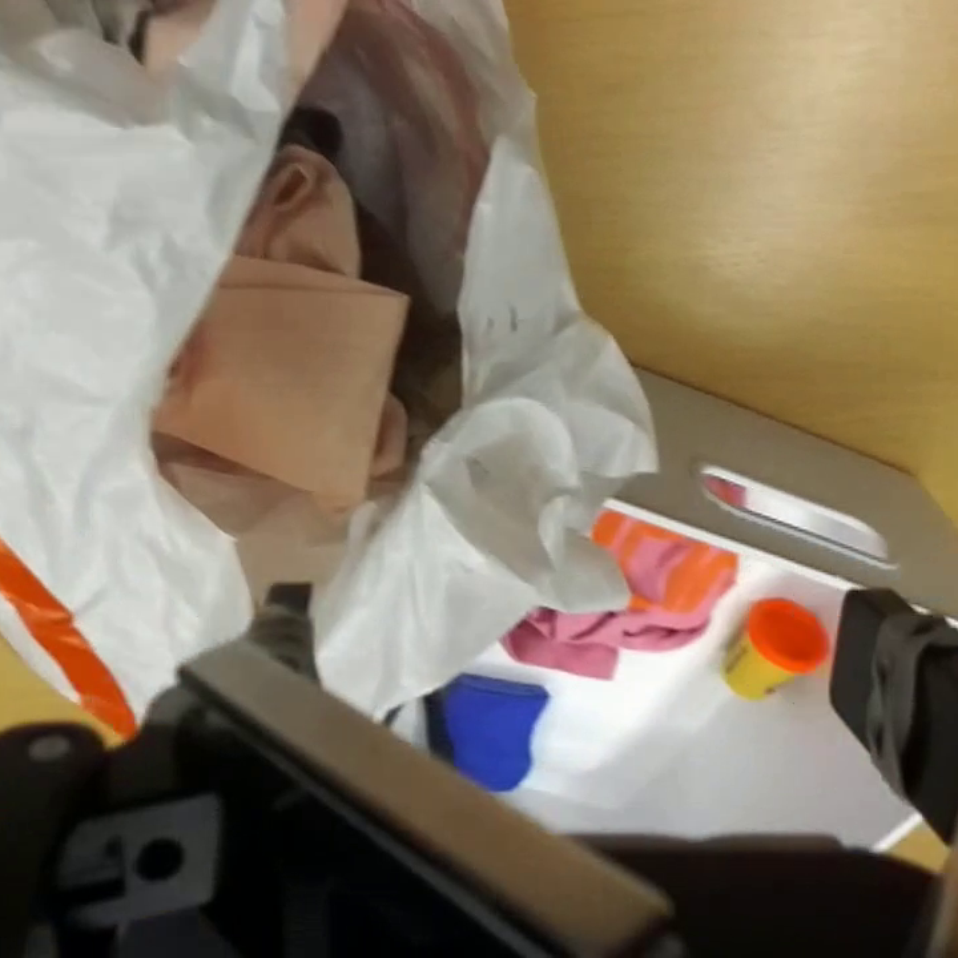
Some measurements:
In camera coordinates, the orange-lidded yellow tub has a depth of fifty-nine centimetres.
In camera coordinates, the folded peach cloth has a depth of forty-one centimetres.
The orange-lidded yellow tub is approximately five centimetres in width.
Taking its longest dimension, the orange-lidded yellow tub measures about seven centimetres.
